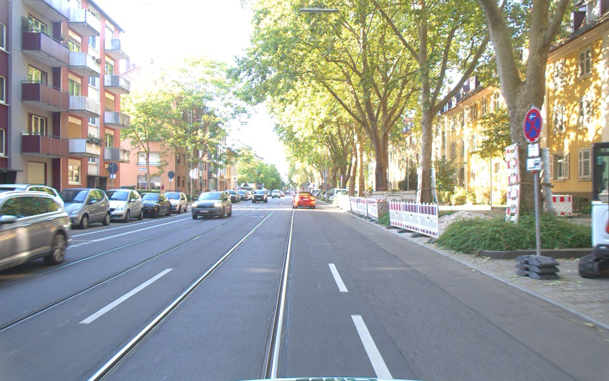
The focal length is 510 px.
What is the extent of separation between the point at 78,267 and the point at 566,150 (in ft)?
103

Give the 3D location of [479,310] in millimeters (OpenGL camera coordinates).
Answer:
(2273, -1565, -6856)

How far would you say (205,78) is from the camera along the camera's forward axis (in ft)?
199

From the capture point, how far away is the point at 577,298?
24.6 feet

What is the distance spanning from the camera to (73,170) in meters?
35.1

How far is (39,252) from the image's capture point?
9.72 meters

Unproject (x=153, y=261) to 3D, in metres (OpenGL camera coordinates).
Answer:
(-3.39, -1.55, -11.17)

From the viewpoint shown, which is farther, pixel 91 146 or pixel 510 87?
pixel 91 146

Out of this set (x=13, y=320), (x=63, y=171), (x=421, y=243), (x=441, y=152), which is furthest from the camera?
(x=441, y=152)

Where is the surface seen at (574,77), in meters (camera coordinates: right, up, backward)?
(16.63, 6.54, -32.08)

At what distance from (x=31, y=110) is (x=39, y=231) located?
23941 millimetres

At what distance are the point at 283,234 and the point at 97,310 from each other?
1150 centimetres

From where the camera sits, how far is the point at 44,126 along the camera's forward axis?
1267 inches

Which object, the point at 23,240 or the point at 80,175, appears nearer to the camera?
the point at 23,240

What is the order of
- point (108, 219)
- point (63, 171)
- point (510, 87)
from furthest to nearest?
1. point (63, 171)
2. point (108, 219)
3. point (510, 87)

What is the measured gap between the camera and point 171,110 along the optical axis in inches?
2267

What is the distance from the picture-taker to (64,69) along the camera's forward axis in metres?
33.5

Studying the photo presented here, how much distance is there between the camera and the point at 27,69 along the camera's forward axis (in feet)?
97.7

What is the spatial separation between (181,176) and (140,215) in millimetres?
41289

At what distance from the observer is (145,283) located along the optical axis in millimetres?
8450

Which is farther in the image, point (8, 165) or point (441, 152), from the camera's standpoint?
point (441, 152)

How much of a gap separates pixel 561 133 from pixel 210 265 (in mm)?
29978

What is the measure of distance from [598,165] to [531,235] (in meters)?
3.53
